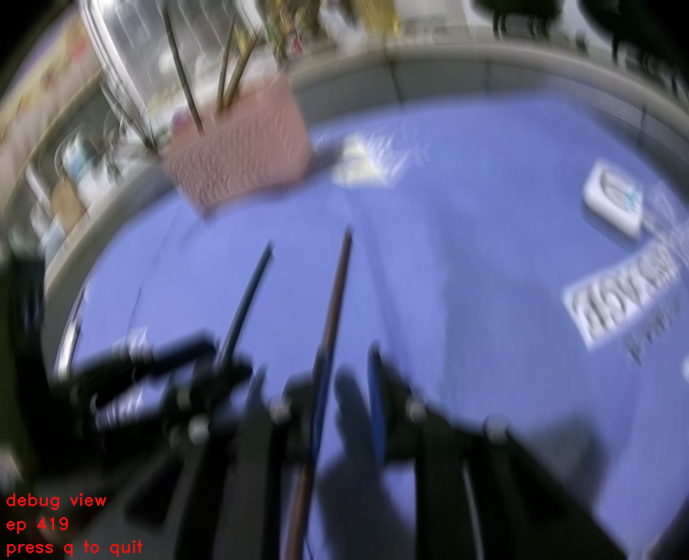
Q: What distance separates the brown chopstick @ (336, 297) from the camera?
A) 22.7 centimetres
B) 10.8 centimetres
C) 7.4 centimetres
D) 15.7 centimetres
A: D) 15.7 centimetres
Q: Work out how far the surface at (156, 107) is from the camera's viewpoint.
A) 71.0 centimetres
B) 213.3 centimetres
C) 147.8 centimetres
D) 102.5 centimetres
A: A) 71.0 centimetres
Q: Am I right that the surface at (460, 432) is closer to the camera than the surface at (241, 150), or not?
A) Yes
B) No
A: A) Yes
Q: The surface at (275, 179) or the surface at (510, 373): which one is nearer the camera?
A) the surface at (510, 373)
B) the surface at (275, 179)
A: A) the surface at (510, 373)
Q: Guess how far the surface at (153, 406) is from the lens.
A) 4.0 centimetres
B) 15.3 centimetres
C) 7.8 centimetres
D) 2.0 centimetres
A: B) 15.3 centimetres
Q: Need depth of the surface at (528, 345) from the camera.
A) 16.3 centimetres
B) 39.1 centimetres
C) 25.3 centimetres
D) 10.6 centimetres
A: D) 10.6 centimetres
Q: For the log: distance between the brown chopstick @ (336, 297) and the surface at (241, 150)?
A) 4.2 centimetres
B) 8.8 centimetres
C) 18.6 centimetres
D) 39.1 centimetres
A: C) 18.6 centimetres
